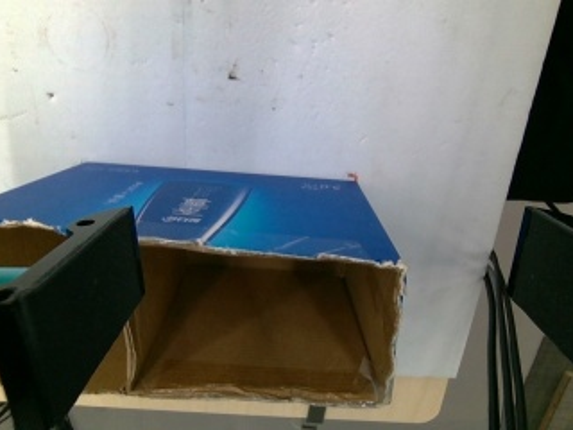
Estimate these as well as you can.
Work out how far the spot at column 335, row 328 is from the spot at column 54, row 25. Answer in cm. Just the number.
32.7
From the camera's point of view, is the box near column 269, row 214 or the spot at column 240, row 43 farther away?
spot at column 240, row 43
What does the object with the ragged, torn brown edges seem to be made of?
It seems to be made of cardboard.
camera to the spot at column 255, row 224 longer than camera to the spot at column 179, row 38?
no
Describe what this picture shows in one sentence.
An open blue cardboard box with torn edges and a divider inside sits in front of a white panel, with black gripper fingers at the left and right edges.
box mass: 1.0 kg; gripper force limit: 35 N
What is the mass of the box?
1.0 kg
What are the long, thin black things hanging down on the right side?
Black cables
